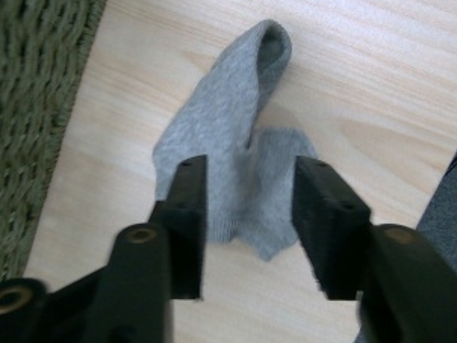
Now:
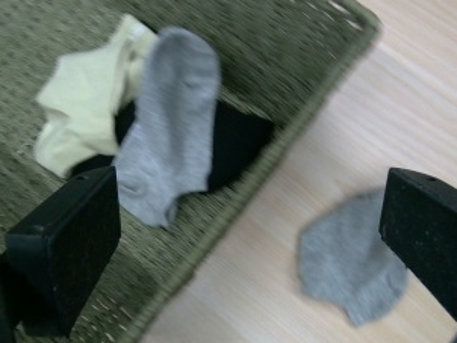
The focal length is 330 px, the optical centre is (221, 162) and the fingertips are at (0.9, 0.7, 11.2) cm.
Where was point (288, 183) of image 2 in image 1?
[117, 82]
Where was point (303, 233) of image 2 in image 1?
[156, 151]
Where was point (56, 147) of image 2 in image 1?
out of view
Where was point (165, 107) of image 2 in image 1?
out of view
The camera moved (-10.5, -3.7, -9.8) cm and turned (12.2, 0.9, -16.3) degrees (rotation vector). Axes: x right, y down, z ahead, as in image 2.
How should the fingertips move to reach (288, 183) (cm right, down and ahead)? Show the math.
Same point in image 1: (117, 82)
Lens distortion: small
With the camera's turn undone = (117, 82) rotated by (-12.2, -0.9, 16.3) degrees = (131, 127)
Shift in x = 131 - 288 = -157 px
Pixels from centre = 131 - 221 = -90 px
Depth = (focal length × move right - pixels from centre × move ahead) / shift = (330 × (-10.5) - (-90) × (-9.8)) / (-157) = (-3465 - 882) / (-157) = -4347 / (-157) = 27.7 cm
Right of the camera = (x - centre x) × depth / focal length = (288 - 221) × 27.7 / 330 = 5.6 cm
Down from the camera = (y - centre y) × depth / focal length = (183 - 162) × 27.7 / 330 = 1.8 cm
Offset = (right, down, depth) - fingertips = (5.6, 1.8, 27.7) - (0.9, 0.7, 11.2) = (4.7, 1.1, 16.5) cm
Is that point where the fingertips would close? no
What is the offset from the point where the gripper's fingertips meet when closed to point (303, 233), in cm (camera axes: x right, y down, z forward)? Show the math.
Same point in image 1: (156, 151)
Lens distortion: small
With the camera's turn undone = (156, 151) rotated by (-12.2, -0.9, 16.3) degrees = (146, 202)
Shift in x = 146 - 303 = -157 px
Pixels from centre = 146 - 221 = -75 px
Depth = (focal length × move right - pixels from centre × move ahead) / shift = (330 × (-10.5) - (-75) × (-9.8)) / (-157) = (-3465 - 735) / (-157) = -4200 / (-157) = 26.8 cm
Right of the camera = (x - centre x) × depth / focal length = (303 - 221) × 26.8 / 330 = 6.7 cm
Down from the camera = (y - centre y) × depth / focal length = (233 - 162) × 26.8 / 330 = 5.8 cm
Offset = (right, down, depth) - fingertips = (6.7, 5.8, 26.8) - (0.9, 0.7, 11.2) = (5.8, 5.1, 15.6) cm
Is that point where the fingertips would close? no
